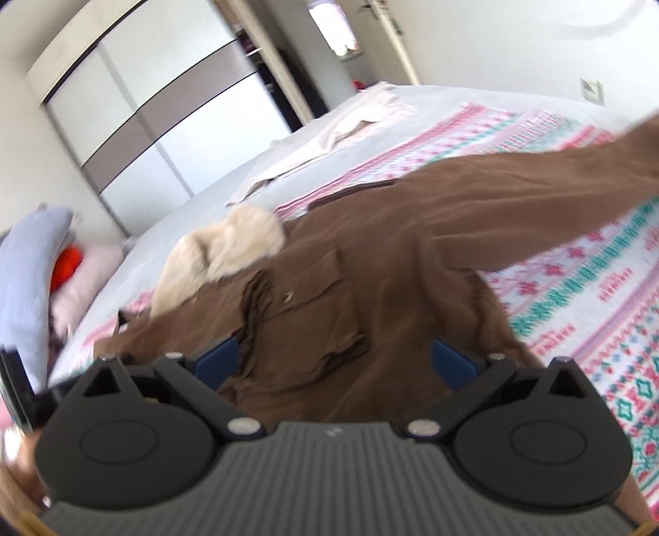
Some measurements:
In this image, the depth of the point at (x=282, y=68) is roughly 182.3 centimeters.
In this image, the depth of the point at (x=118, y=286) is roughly 86.7 centimeters.
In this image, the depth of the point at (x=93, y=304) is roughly 91.9 centimeters.
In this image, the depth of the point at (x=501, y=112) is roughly 42.3 centimeters.
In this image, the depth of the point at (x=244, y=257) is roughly 38.5 centimeters.
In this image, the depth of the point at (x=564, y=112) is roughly 31.4 centimeters.
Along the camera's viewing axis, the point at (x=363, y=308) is 23.0 centimeters out.
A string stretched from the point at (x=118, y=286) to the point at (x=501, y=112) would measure 116.9 centimeters.
